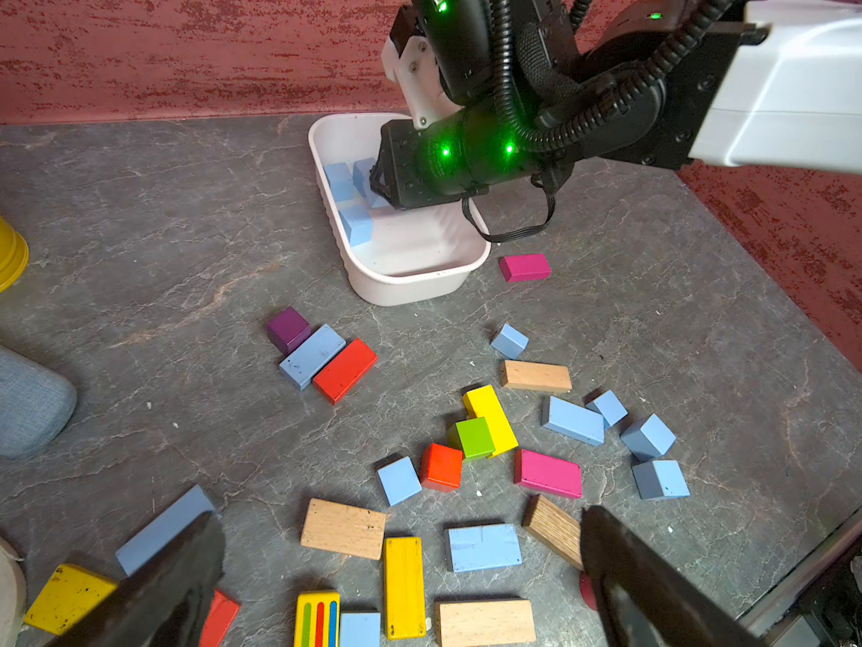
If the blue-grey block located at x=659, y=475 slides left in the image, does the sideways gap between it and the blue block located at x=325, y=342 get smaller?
yes

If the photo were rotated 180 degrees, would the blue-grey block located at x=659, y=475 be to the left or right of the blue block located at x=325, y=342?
left

